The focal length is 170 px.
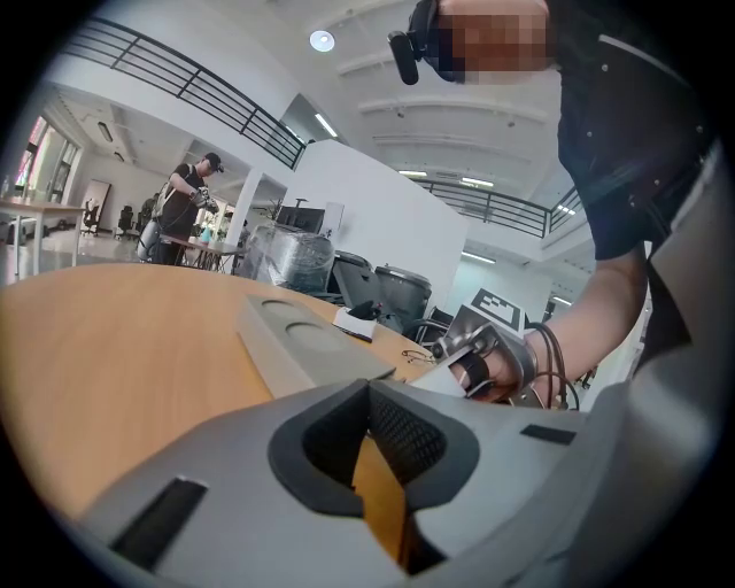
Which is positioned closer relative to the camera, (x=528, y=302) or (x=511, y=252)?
(x=511, y=252)

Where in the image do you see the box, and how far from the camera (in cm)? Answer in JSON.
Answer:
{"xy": [301, 346], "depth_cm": 21.9}

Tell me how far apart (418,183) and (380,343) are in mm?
5763

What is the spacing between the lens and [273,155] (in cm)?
366.0

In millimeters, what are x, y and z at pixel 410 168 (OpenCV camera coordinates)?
(2012, -5771, 7025)

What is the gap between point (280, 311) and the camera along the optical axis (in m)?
0.313

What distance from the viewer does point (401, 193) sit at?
301.4 centimetres

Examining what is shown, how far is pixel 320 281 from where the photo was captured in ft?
5.531

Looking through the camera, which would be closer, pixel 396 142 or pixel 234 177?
pixel 234 177

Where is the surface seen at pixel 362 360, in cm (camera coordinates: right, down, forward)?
(-0.8, 10.4, 24.6)

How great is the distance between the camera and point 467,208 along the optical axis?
4.228 m

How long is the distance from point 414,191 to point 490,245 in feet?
8.325

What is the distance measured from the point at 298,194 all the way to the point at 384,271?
3.778 meters

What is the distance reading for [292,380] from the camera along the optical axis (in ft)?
0.574

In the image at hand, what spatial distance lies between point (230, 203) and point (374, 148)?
721.8 centimetres

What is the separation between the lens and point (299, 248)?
1395 mm

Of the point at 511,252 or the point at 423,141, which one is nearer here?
the point at 511,252

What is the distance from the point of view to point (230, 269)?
3493mm
